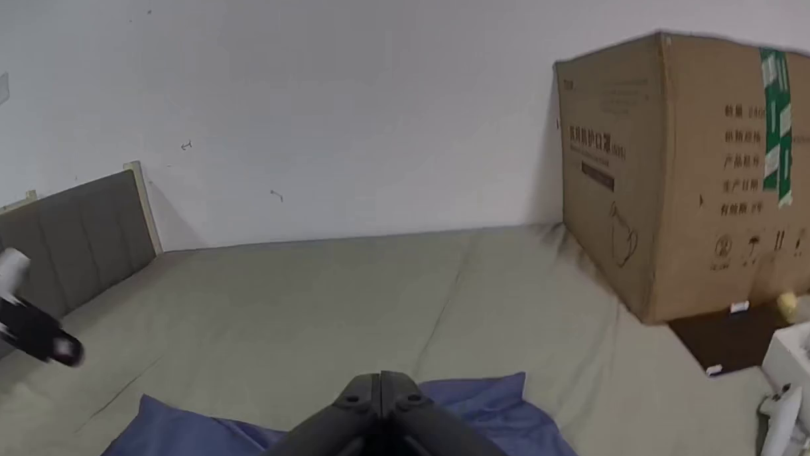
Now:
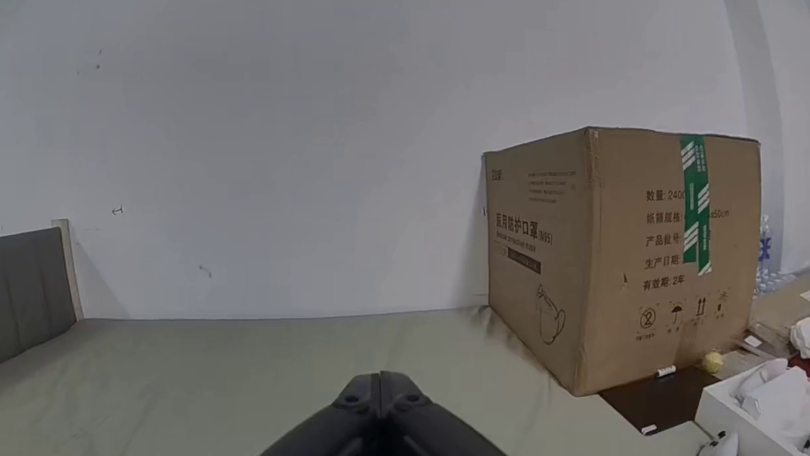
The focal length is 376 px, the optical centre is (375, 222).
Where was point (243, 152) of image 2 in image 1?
[303, 76]
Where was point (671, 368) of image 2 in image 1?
[744, 303]
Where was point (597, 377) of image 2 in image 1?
[667, 306]
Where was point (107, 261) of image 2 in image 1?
[180, 196]
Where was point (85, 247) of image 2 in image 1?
[158, 185]
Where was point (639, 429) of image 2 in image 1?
[705, 369]
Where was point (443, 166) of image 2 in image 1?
[511, 77]
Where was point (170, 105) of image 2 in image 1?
[224, 39]
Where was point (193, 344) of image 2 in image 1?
[265, 268]
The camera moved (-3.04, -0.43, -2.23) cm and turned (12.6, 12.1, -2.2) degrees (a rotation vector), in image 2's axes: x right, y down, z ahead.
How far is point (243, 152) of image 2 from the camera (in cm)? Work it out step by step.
Same point in image 1: (303, 76)
Lens distortion: too large to triangulate
Depth ≈ 112.9 cm
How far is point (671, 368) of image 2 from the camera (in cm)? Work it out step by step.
Same point in image 1: (744, 303)
Lens distortion: too large to triangulate
Depth ≈ 58.9 cm
